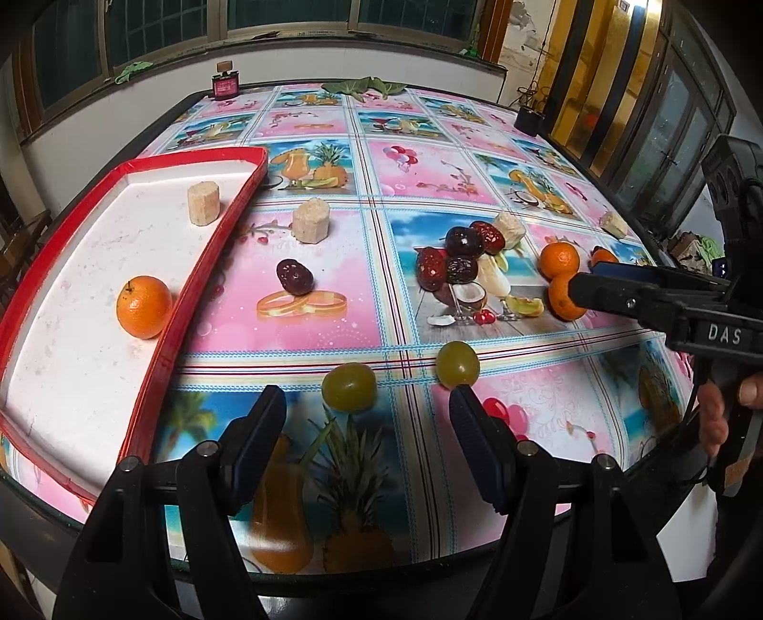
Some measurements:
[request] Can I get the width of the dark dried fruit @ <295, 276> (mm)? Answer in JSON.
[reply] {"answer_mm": 18}
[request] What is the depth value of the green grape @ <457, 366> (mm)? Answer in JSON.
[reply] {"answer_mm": 139}
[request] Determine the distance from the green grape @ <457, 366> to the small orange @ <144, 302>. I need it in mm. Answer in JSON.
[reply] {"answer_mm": 168}
